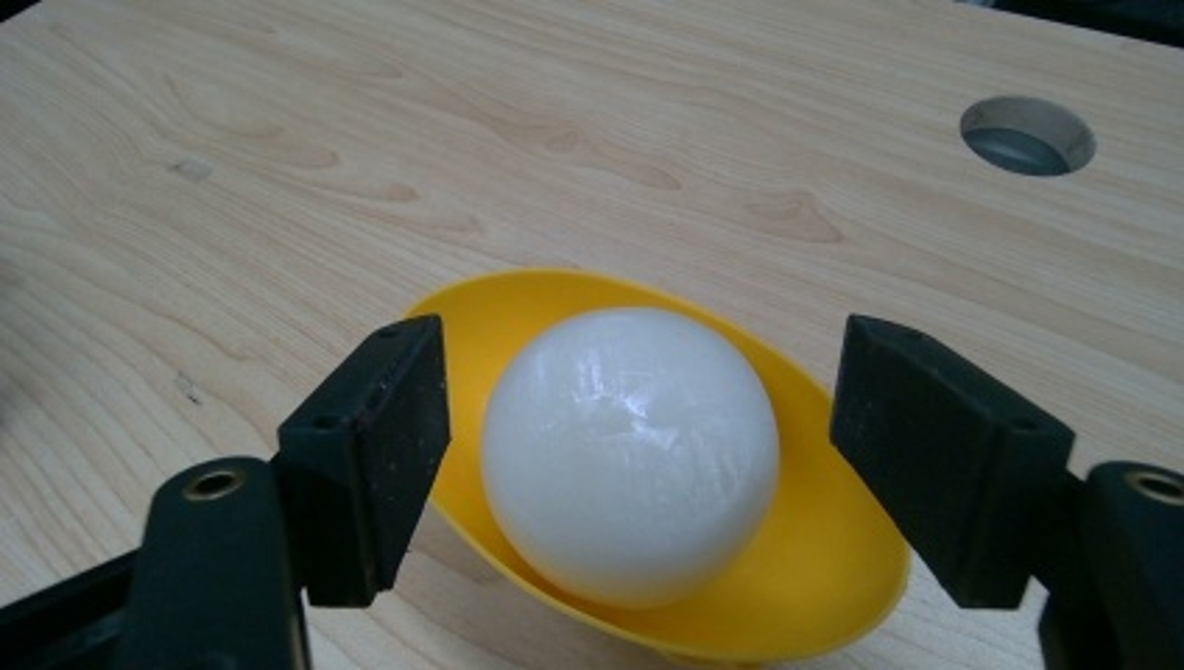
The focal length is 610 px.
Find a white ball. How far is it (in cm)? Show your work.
Pixel: (629, 436)
Edges: (524, 348), (734, 558)
Span in pixels = sqrt((734 - 524)^2 + (558 - 348)^2) = 297 px
Real span: about 6.3 cm
Depth = focal length * real span / span in pixels = 610 * 6.3 / 297 = 12.9 cm
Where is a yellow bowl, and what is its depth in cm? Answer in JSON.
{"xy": [811, 584], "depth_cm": 12.8}
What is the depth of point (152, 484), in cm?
20.0
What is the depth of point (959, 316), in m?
0.21
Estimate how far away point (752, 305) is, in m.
0.22
